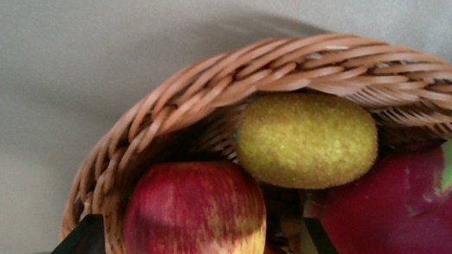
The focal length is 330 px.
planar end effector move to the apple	0.1 centimetres to the left / 1.6 centimetres up.
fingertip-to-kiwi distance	7.2 centimetres.
